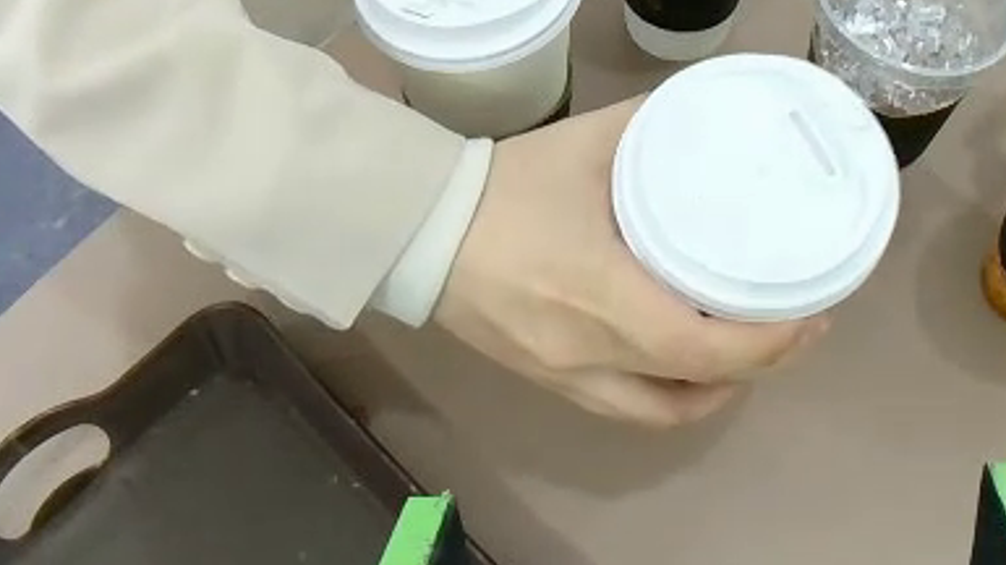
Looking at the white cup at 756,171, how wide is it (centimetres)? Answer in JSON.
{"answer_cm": 9.6}
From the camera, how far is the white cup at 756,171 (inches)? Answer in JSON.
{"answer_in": 11.9}
